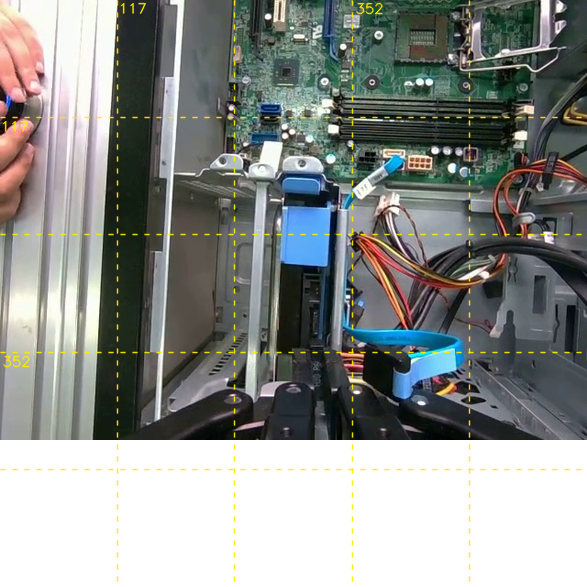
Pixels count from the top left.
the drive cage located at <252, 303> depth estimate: 17 centimetres
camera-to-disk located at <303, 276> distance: 17 centimetres
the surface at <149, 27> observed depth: 15 centimetres
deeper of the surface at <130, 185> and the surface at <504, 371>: The surface at <504, 371>
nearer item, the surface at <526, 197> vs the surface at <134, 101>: The surface at <134, 101>
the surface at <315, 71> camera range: 30 centimetres
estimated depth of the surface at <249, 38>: 30 centimetres
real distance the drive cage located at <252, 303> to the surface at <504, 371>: 24 centimetres
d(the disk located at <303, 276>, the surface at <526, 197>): 20 centimetres
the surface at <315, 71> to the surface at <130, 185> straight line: 20 centimetres
